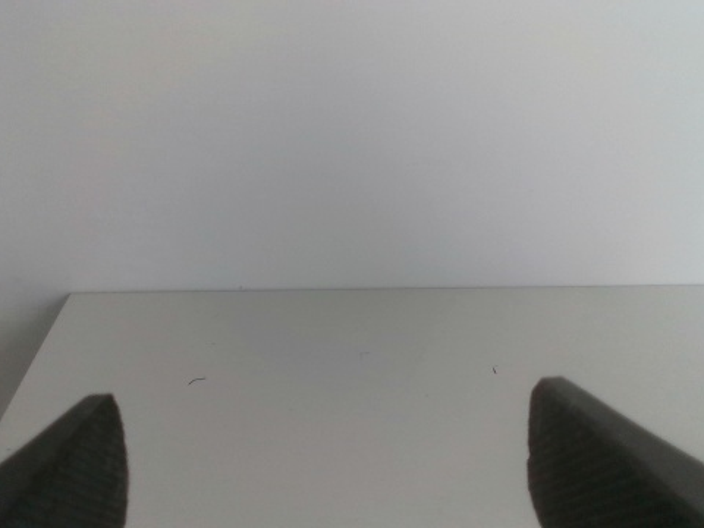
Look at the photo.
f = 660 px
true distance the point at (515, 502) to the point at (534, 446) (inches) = 14.7
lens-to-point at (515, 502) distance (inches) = 18.1
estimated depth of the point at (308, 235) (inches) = 27.0
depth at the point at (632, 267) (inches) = 29.2
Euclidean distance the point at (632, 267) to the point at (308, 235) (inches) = 13.9
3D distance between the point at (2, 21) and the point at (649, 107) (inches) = 23.4
